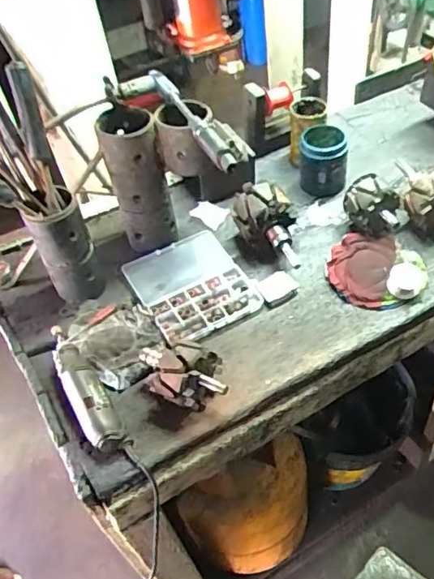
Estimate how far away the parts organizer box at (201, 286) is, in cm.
90.2
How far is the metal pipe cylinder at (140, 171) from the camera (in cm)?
89.2
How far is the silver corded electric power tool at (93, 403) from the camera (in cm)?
76.1
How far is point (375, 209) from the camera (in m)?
0.931
